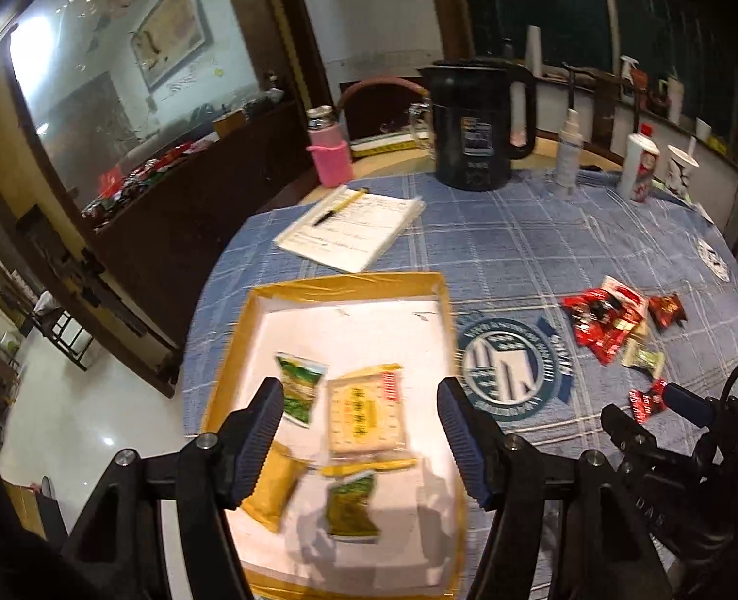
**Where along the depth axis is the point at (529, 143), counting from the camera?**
45.0 cm

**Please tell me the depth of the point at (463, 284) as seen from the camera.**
35.3 cm

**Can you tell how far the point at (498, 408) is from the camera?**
24.8 cm

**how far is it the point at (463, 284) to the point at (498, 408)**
15.9 cm

